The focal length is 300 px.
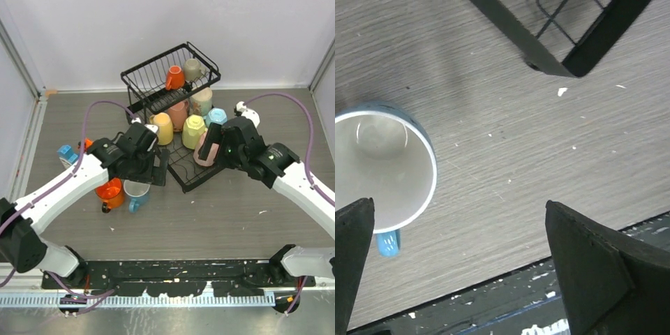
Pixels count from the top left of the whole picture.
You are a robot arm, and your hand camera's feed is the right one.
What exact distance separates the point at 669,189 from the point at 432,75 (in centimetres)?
31.6

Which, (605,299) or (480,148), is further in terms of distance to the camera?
(480,148)

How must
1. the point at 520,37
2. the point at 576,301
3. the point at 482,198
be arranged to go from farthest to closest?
1. the point at 482,198
2. the point at 520,37
3. the point at 576,301

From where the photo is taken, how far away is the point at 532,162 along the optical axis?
32.7cm

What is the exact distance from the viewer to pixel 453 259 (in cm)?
34.1

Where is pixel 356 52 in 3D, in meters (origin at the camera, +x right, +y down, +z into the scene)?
(-0.122, -0.097, 0.240)

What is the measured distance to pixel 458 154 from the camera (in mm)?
299

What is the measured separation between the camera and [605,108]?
33.0 centimetres

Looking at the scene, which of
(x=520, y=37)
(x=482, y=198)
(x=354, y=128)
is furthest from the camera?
(x=482, y=198)

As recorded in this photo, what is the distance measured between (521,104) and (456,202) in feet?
0.398

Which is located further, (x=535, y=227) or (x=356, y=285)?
(x=535, y=227)

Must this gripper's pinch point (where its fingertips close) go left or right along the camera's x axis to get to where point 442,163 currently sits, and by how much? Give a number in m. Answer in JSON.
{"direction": "left", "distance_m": 0.038}

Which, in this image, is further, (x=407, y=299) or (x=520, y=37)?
(x=407, y=299)

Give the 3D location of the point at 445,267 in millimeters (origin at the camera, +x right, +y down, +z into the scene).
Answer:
(-66, 116, 342)

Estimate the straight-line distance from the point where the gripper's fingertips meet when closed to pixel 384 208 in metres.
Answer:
0.087

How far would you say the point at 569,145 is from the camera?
1.091ft

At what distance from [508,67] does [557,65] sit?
7.2 cm

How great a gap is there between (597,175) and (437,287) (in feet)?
0.740

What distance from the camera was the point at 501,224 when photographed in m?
0.343

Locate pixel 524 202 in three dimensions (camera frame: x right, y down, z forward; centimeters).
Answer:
(2.3, 3.9, 34.2)

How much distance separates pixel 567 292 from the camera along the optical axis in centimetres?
12.2

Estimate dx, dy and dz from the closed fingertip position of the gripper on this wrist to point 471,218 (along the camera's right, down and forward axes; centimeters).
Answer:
(-1.3, 3.7, 18.1)

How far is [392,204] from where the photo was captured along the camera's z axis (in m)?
0.212

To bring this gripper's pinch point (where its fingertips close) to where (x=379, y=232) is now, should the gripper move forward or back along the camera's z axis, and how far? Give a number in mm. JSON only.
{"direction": "forward", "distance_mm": 43}

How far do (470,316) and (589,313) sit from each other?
1.042ft

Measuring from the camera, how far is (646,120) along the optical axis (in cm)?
35.0

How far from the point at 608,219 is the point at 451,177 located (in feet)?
0.669
